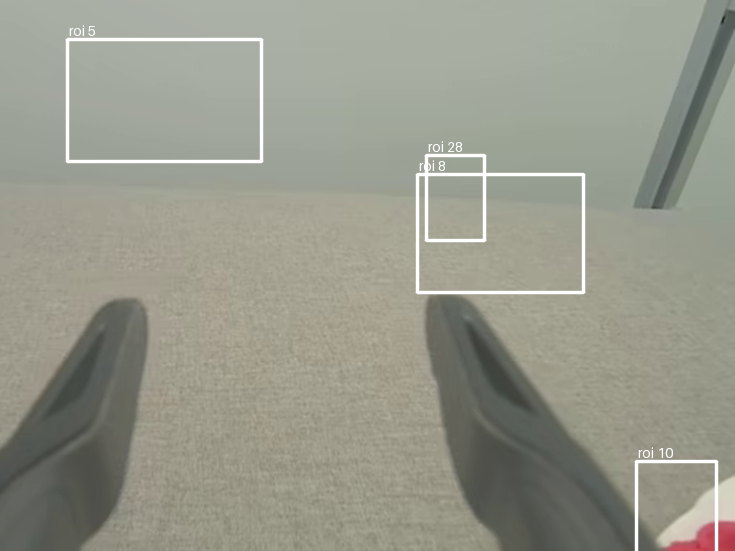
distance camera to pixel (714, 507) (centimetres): 27.1
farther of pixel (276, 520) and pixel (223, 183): pixel (223, 183)
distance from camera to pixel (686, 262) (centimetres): 47.6
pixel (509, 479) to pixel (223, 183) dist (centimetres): 76.9
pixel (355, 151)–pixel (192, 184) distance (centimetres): 19.6
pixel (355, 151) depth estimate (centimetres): 82.8
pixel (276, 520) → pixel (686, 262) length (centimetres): 34.6
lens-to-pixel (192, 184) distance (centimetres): 80.4
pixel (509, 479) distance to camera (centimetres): 7.9
